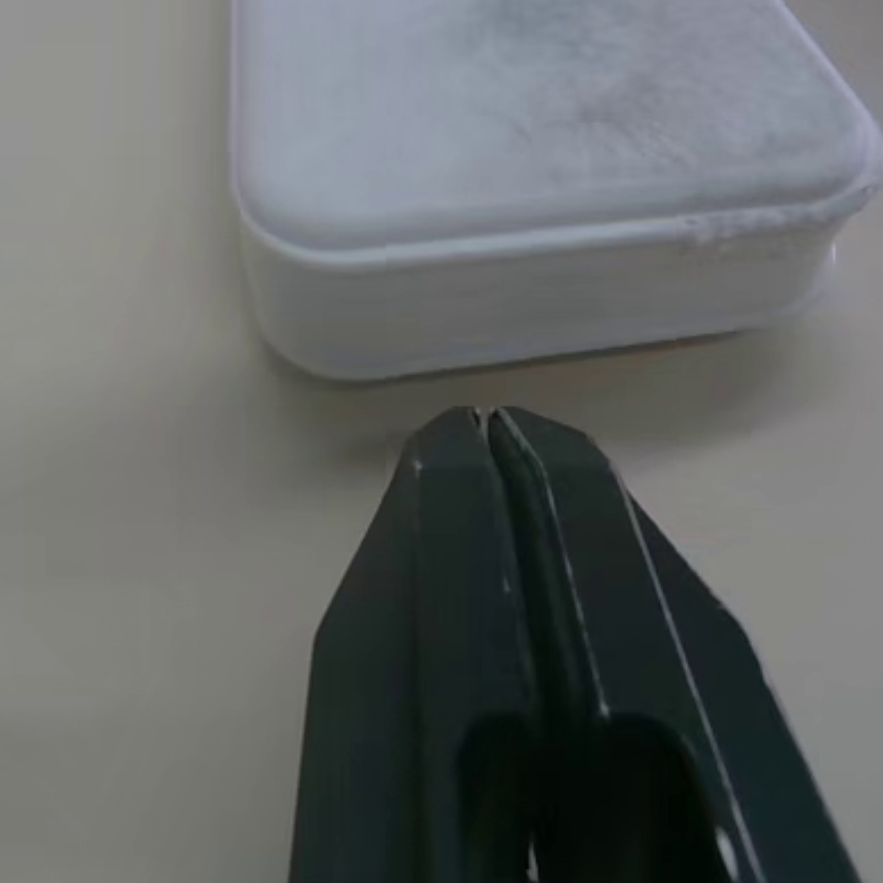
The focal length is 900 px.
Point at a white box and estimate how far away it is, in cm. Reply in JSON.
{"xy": [539, 125], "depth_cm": 10.3}
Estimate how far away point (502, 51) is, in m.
0.111
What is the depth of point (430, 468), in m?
0.074
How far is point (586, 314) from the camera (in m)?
0.108
